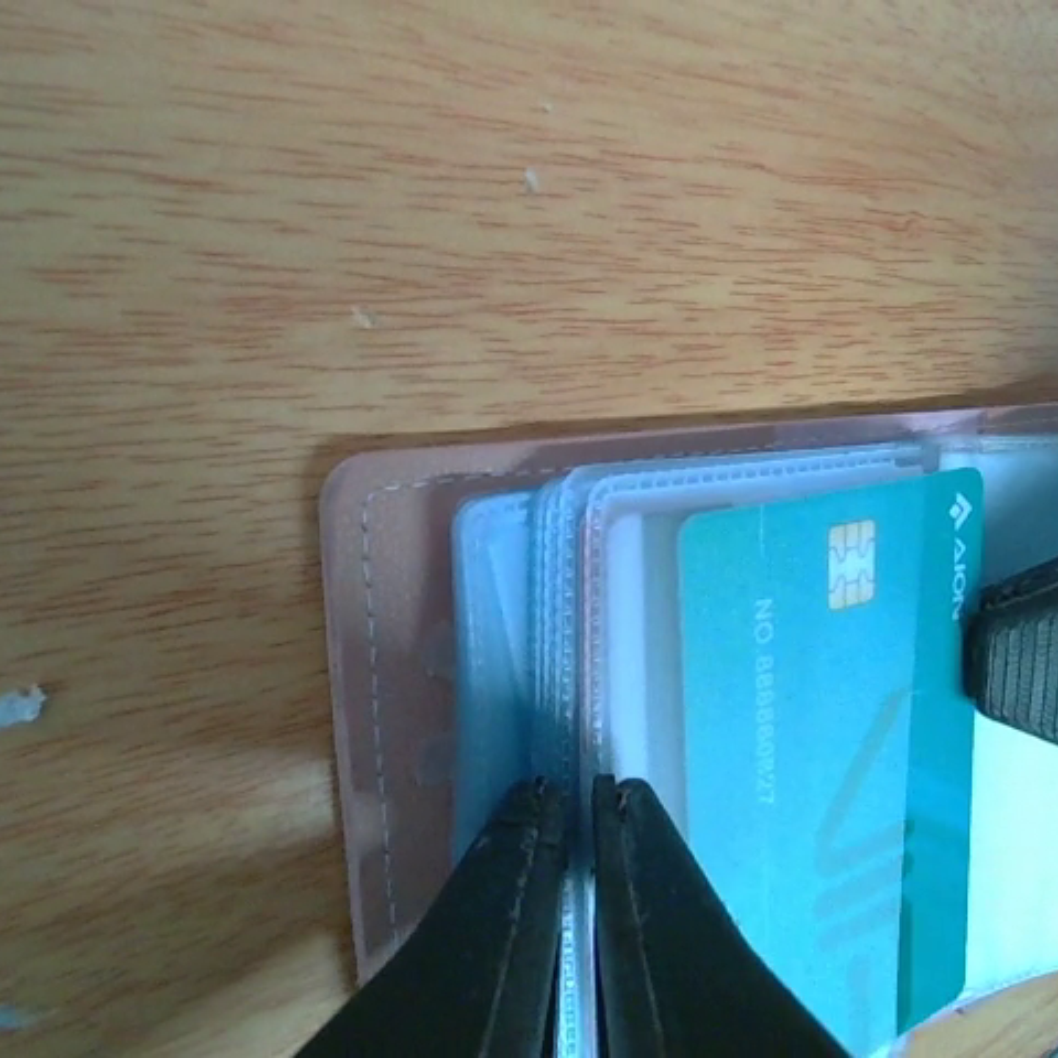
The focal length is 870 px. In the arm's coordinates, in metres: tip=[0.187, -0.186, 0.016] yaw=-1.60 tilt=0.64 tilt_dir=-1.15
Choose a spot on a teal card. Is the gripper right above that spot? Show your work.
Teal card: at (812, 750)
Spot straight below the gripper: (578, 828)
Offset right in the image ≈ 0.035 m
Offset up in the image ≈ 0.001 m
Image right, in the arm's axes = (cos(yaw), sin(yaw)) = (cos(-1.60), sin(-1.60)) = (-0.029, -1.000)
Image up, in the arm's axes = (-sin(yaw), cos(yaw)) = (1.000, -0.029)
Move = offset right × image right + offset up × image up = 0.035 × (-0.029, -1.000) + 0.001 × (1.000, -0.029) = (0.000, -0.035) m
Goal = tip + move = (0.187, -0.186) + (0.000, -0.035) = (0.187, -0.221) m
Length of the move = √(0.000² + (-0.035)²) = 0.035 m
Lined up (within 0.02 m)? 0.035 ≥ 0.02, so no
